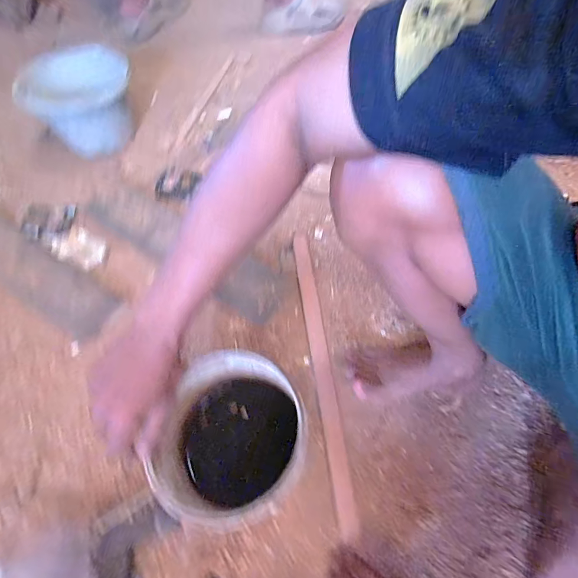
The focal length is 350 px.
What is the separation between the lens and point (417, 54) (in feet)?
0.594

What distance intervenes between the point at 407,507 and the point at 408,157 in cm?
52.3

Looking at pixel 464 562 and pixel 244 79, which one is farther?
pixel 244 79

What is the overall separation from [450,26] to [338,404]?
539 mm

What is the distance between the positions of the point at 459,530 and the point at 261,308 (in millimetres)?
470

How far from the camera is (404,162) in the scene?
0.218 metres

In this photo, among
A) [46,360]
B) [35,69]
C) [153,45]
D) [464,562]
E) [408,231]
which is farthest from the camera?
[153,45]

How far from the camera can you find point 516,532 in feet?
1.657

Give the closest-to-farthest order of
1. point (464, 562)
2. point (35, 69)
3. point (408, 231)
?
point (408, 231) < point (464, 562) < point (35, 69)

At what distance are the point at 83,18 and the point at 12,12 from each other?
24.4cm

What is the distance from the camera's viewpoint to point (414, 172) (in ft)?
0.719

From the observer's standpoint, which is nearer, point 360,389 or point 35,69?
point 360,389

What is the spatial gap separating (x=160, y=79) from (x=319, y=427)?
5.281 feet

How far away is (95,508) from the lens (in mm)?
520

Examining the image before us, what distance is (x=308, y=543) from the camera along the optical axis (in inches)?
20.00

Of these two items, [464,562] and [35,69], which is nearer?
[464,562]

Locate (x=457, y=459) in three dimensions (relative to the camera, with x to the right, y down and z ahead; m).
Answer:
(0.269, 0.272, 0.553)

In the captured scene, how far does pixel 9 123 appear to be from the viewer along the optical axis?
1.046 meters

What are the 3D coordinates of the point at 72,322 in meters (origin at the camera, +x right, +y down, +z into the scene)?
(-0.438, 0.067, 0.712)

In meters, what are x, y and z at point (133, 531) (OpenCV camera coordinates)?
(-0.229, 0.357, 0.518)

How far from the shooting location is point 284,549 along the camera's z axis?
50.8 cm

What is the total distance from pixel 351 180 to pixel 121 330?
56.6 cm

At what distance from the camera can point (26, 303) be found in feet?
2.470
